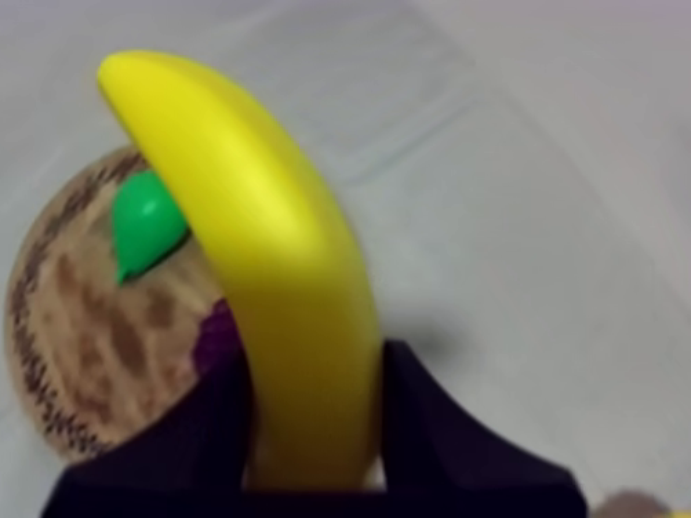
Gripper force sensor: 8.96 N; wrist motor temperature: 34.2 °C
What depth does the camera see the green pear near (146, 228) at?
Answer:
roughly 37.8 centimetres
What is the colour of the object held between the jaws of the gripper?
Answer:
Bright yellow
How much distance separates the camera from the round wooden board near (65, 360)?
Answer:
roughly 38.0 centimetres
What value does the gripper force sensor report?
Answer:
The gripper force sensor reports 8.96 N.
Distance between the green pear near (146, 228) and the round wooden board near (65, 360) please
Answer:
roughly 12.9 centimetres
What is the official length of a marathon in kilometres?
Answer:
The official length of a marathon is 42.195 kilometres.
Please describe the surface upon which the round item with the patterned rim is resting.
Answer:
It is resting on a pale, whitish-grey surface.
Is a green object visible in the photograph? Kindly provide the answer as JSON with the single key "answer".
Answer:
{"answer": "yes"}
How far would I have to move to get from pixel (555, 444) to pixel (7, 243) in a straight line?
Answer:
roughly 50.0 centimetres
